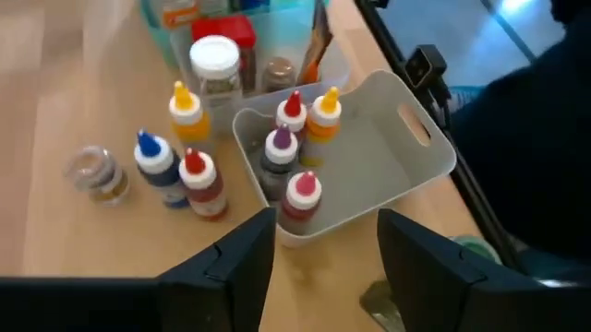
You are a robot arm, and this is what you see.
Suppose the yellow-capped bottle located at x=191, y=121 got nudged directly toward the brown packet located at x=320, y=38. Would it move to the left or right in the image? Right.
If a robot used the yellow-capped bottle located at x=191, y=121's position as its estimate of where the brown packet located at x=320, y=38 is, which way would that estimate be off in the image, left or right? Left.
